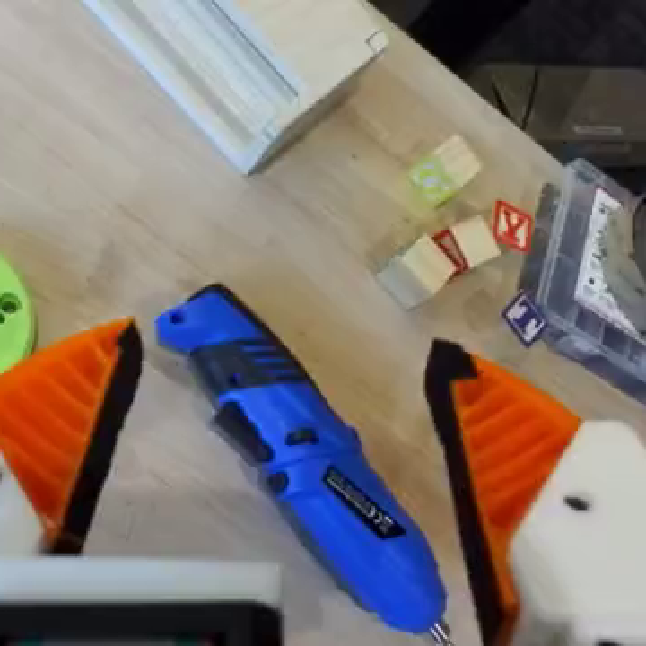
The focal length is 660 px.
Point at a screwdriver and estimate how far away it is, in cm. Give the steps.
Pixel: (307, 471)
Endpoints: (269, 493), (353, 429)
Size in the image = sqrt((353 - 269)^2 + (493 - 429)^2) = 106 px
Physical size: about 5.2 cm
Distance = focal length * physical size / size in the image = 660 * 5.2 / 106 = 32.4 cm
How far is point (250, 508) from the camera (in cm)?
33.8
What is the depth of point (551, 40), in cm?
197.1
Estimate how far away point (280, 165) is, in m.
0.404
